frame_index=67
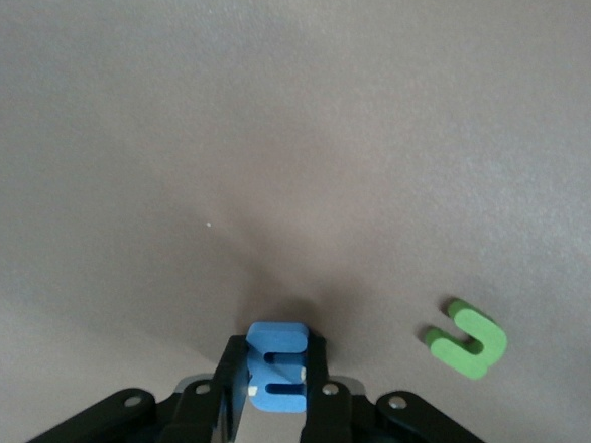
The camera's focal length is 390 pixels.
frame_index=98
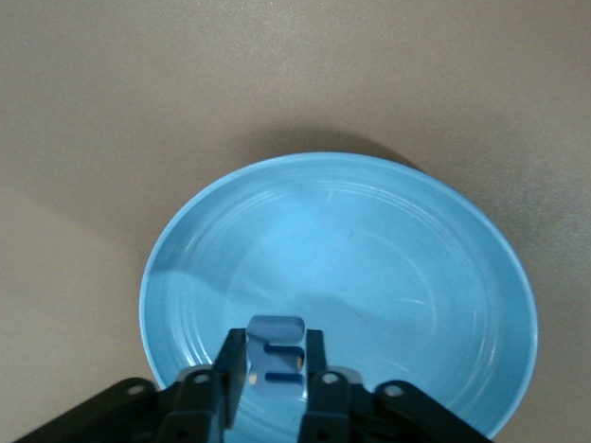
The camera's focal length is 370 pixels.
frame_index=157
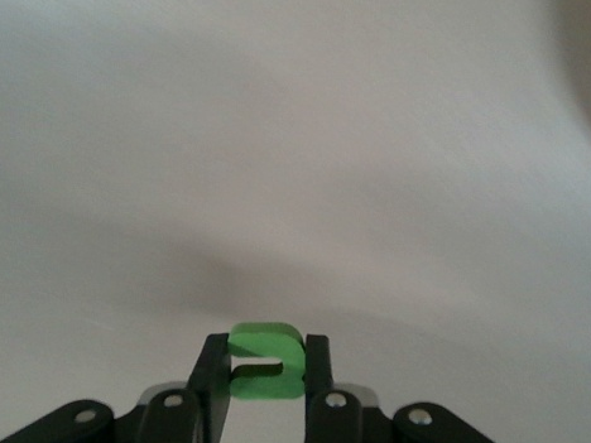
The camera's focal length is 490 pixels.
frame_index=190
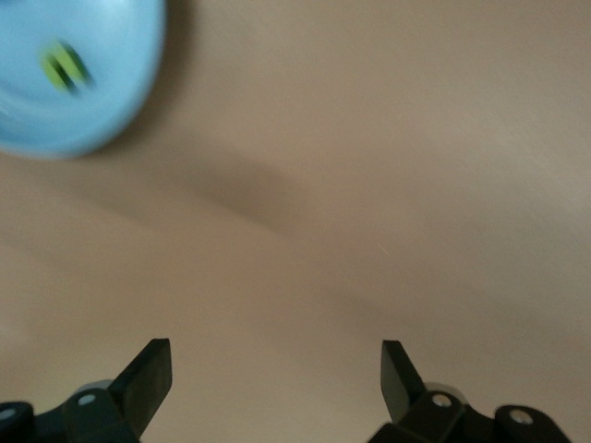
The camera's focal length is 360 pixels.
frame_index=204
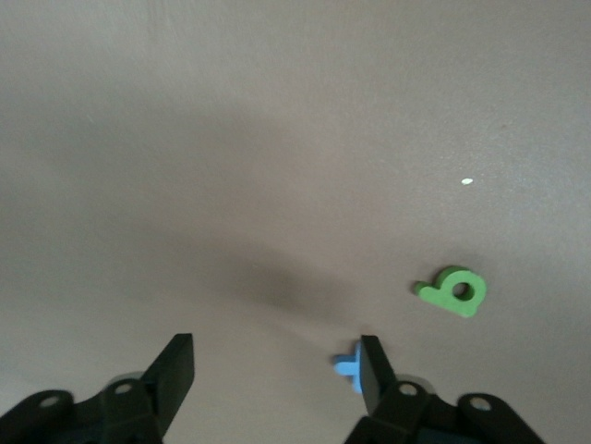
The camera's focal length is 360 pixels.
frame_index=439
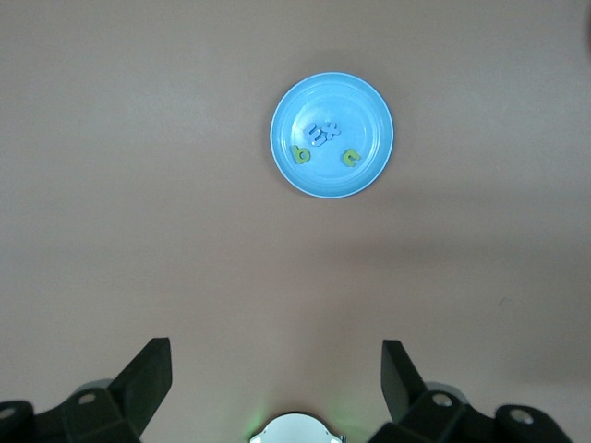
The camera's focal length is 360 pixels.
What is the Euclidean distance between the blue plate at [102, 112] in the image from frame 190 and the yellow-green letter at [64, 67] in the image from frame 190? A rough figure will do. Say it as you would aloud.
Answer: Thirty-eight millimetres
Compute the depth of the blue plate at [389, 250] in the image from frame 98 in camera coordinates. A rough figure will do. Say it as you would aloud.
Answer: One hundred eighty-seven millimetres
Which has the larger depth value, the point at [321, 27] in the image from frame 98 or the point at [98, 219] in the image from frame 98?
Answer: The point at [98, 219] in the image from frame 98
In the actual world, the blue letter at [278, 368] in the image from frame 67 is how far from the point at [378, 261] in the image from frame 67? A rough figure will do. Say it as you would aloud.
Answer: Fifty-seven millimetres
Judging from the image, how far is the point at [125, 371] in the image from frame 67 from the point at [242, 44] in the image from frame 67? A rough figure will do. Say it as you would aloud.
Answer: One hundred thirty-nine millimetres
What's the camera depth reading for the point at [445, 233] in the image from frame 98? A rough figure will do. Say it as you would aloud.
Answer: One hundred seventy-four millimetres
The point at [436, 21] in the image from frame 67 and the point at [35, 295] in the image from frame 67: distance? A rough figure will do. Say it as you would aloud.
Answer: One hundred eighty-three millimetres
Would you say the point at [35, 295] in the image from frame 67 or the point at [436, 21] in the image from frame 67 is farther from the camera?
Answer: The point at [35, 295] in the image from frame 67
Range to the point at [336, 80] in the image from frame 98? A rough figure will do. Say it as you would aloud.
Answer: One hundred sixty-nine millimetres
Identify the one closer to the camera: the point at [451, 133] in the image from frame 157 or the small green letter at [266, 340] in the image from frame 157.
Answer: The small green letter at [266, 340] in the image from frame 157
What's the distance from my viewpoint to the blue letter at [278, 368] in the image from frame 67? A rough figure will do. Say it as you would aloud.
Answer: One hundred fifty millimetres
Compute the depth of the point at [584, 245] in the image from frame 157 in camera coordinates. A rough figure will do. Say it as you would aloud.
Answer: One hundred ninety-six millimetres
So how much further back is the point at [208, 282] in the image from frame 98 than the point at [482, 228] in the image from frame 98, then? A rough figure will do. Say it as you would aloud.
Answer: Forty-four millimetres
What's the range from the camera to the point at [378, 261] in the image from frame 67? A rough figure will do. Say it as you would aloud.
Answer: One hundred forty-five millimetres
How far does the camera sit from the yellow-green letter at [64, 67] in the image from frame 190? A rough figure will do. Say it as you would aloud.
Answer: Two hundred thirty-five millimetres
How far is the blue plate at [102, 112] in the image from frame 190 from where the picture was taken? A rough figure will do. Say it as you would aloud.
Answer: Two hundred thirty-seven millimetres
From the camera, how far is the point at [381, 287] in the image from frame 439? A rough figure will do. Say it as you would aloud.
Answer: Six hundred sixty-one millimetres
